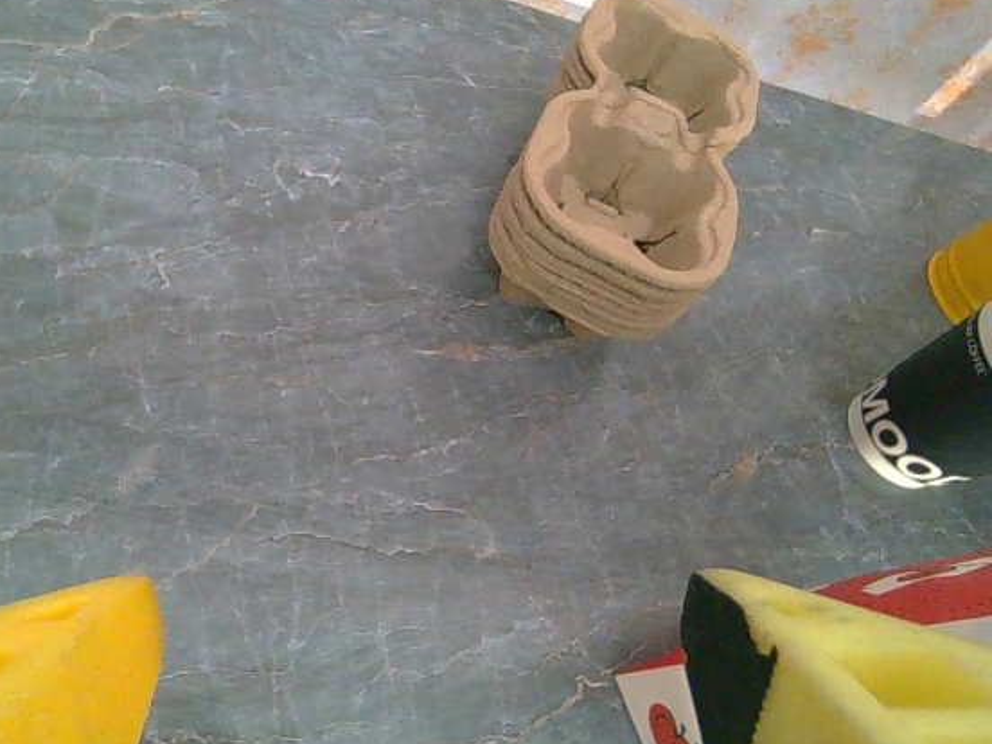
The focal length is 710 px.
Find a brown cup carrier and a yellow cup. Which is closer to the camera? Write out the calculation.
Brown cup carrier: pixel (615, 212), depth ≈ 37.4 cm
Yellow cup: pixel (962, 266), depth ≈ 47.4 cm
Comparison: 37.4 < 47.4
Closer: brown cup carrier
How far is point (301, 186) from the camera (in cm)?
39.1
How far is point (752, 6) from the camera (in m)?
0.54
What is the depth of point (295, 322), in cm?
34.9
